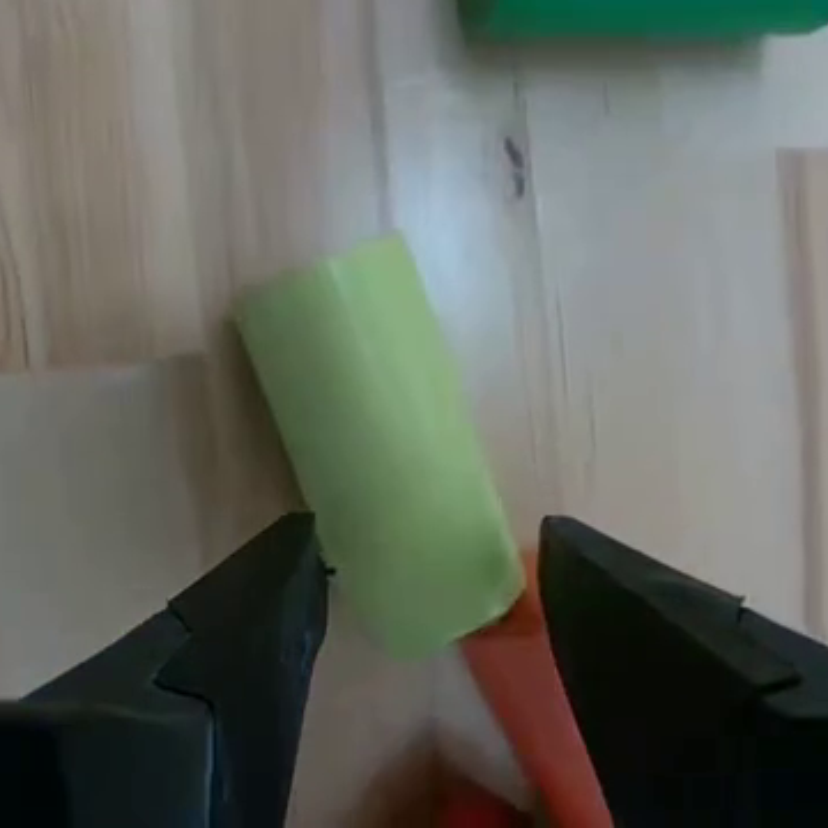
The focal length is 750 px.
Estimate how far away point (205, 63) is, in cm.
12.6
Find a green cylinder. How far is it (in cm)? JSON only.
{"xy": [339, 325], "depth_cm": 10.5}
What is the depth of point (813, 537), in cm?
14.7
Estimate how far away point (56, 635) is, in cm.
12.8
